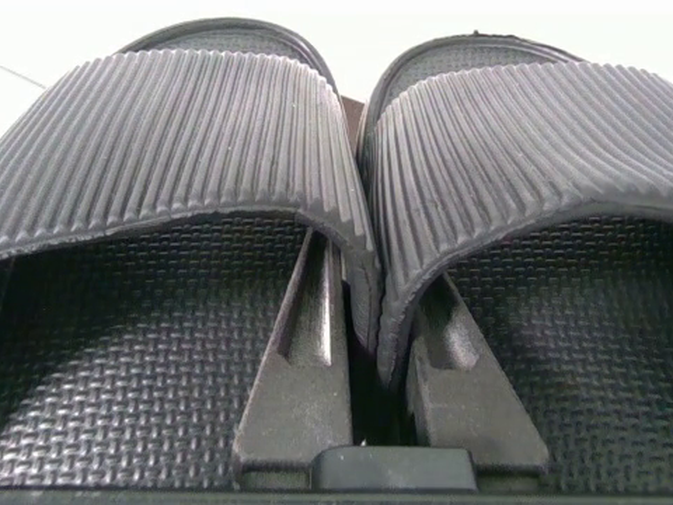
### Taking 700 mm as the threshold, is the point at (407, 34) beyond it from the camera? (yes/no)
no

### Need depth of the point at (25, 27) from the camera.
416 mm

### I'd like to know the distance between the point at (60, 32) and the point at (25, 27).
42 mm

### How far from the camera would you say the point at (633, 28) is?
393 mm

### i need the depth for the point at (60, 32)
406 mm

### Report the point-to-point distance between the point at (407, 34) and the point at (633, 28).
200 mm

